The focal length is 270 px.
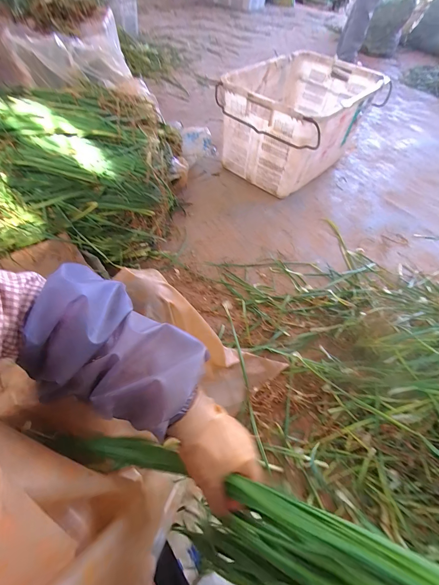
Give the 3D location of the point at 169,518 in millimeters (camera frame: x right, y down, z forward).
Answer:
(-78, 352, 397)

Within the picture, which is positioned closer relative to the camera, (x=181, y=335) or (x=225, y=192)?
(x=181, y=335)

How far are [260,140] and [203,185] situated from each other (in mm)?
315

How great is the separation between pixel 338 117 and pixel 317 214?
0.362 metres

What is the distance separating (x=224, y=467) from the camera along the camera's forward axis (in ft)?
0.877

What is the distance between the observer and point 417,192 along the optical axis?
1.445 metres

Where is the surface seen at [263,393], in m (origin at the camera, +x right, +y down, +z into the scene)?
(0.116, 0.275, 0.718)

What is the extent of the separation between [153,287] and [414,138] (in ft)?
7.282

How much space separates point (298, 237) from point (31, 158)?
937 millimetres

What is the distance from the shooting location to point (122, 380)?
10.14 inches

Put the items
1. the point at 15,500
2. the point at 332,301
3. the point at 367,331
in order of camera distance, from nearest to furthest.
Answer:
the point at 15,500 → the point at 367,331 → the point at 332,301

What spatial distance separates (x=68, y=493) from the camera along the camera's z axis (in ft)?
0.721

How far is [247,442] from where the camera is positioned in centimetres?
29.3

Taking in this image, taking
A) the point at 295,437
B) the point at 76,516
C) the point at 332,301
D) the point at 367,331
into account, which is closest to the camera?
the point at 76,516

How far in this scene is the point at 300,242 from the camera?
3.695 feet

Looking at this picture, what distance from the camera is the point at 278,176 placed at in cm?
124.7

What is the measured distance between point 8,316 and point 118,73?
54.59 inches

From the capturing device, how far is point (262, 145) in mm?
1181

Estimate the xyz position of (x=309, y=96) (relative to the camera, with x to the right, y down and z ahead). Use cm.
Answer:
(48.5, -105.8, 155.7)

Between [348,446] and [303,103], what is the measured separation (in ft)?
5.621

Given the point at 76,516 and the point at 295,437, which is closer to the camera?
the point at 76,516

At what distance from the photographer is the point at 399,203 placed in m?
1.356
